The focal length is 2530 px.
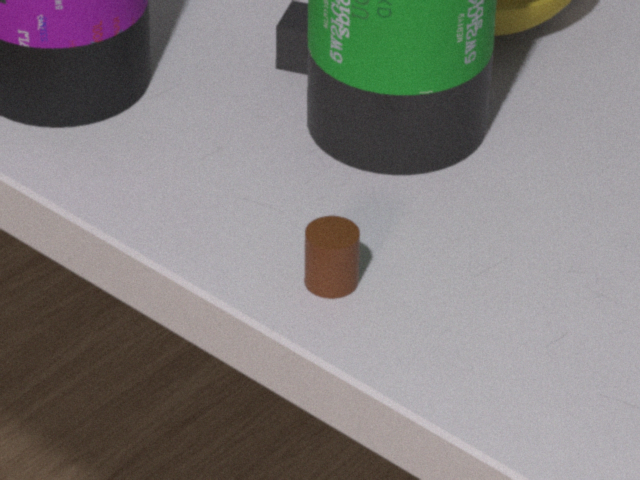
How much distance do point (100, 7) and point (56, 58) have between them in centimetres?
2.9

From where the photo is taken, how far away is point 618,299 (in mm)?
972

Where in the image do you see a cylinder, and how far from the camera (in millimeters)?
(331, 257), 957 millimeters

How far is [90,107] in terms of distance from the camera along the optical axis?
1052 millimetres

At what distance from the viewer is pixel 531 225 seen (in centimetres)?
100.7

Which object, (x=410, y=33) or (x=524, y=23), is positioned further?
(x=524, y=23)

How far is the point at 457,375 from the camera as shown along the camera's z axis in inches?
36.83

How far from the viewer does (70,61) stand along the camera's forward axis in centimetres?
103.5

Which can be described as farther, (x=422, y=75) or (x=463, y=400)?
(x=422, y=75)

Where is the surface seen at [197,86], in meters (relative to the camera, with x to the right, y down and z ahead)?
(-0.052, -0.066, 1.080)

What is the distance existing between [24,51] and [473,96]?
184 mm

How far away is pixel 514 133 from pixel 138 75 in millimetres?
160

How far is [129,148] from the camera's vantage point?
1044mm

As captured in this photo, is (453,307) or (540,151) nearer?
(453,307)

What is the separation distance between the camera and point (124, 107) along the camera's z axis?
106.4 centimetres

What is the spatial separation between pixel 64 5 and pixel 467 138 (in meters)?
0.172

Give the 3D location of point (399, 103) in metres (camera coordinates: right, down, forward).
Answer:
(0.032, -0.054, 1.010)

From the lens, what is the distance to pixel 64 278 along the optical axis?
2.179 meters
